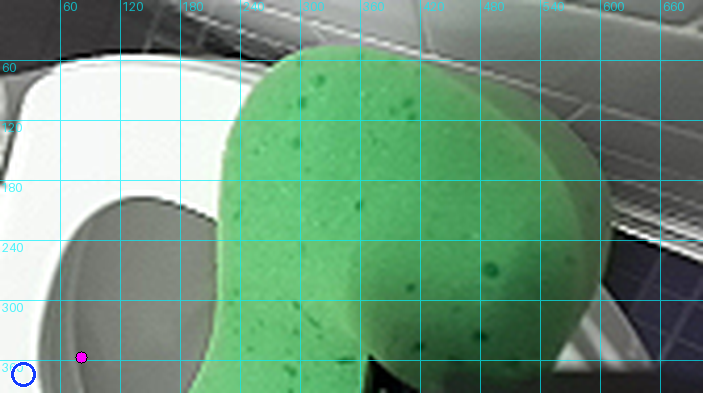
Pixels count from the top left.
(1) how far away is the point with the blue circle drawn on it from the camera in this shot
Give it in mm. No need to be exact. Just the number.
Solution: 260
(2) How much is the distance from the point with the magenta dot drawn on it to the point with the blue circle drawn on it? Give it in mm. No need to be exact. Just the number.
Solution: 38
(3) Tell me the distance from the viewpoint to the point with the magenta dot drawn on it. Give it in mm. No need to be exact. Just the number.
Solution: 292
